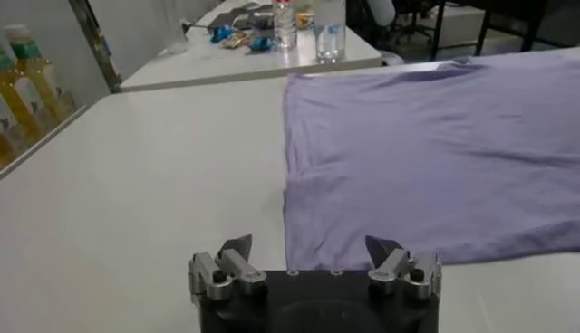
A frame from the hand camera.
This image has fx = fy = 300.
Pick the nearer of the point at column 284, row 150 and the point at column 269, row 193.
point at column 269, row 193
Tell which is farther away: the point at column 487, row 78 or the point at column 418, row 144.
point at column 487, row 78
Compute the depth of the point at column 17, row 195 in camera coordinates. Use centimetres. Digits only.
35
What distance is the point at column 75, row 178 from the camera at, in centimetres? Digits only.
37
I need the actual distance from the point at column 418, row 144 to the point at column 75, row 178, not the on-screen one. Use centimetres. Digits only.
43
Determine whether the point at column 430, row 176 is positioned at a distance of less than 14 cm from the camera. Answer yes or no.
No
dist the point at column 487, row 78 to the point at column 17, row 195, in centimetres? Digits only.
71
